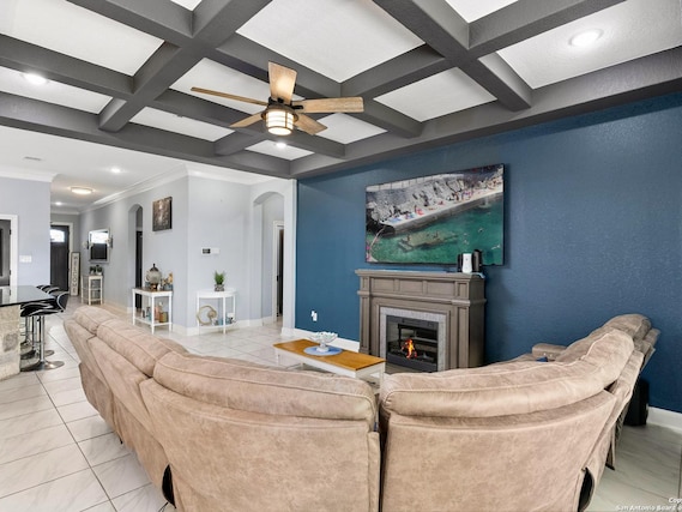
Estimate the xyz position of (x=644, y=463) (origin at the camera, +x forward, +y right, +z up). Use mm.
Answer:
(2482, 1994, -1365)

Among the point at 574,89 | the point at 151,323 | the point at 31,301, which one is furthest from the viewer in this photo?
the point at 151,323

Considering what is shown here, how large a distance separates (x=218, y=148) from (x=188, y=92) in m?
1.44

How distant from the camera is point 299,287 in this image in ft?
20.3

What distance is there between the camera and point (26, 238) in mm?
6479

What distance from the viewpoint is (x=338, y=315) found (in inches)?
218

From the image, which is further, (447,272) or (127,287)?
(127,287)

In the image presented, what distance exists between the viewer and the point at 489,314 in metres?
4.07

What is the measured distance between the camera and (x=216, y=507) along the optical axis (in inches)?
53.9

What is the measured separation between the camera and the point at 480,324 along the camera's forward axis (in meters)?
4.00

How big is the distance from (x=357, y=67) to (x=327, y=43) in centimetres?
42

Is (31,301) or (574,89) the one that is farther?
(31,301)

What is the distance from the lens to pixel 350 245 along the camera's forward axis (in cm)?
544

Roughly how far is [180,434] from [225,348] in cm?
428

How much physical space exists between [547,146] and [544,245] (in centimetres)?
96

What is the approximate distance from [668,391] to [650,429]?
358mm

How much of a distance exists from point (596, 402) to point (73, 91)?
4.48 m

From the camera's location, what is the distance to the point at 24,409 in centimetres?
318

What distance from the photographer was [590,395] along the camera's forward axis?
1.39 meters

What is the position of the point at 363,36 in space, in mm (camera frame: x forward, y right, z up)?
(2583, 156, 1519)

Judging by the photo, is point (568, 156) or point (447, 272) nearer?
point (568, 156)

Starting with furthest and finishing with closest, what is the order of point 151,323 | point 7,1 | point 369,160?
point 151,323, point 369,160, point 7,1

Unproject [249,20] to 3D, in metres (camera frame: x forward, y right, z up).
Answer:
(2.39, -0.59, 1.51)
